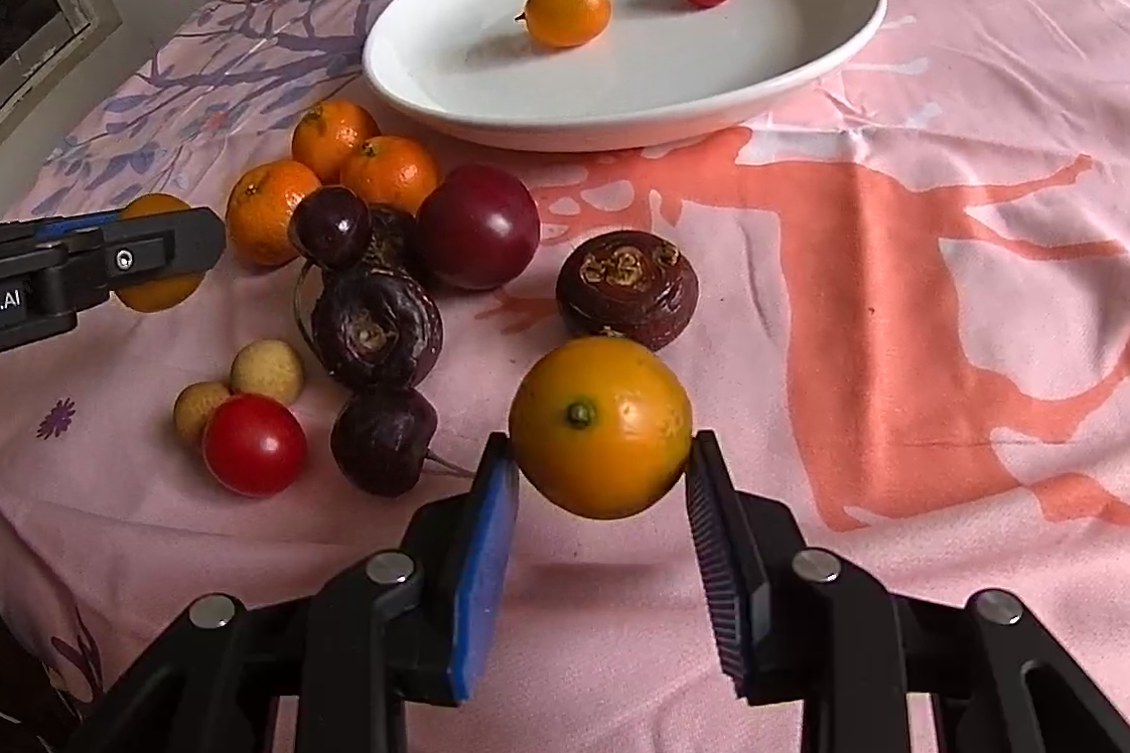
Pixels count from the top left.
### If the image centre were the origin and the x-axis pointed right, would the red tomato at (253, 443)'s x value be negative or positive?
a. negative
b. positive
a. negative

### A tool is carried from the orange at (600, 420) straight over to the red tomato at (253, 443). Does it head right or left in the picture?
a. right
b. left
b. left

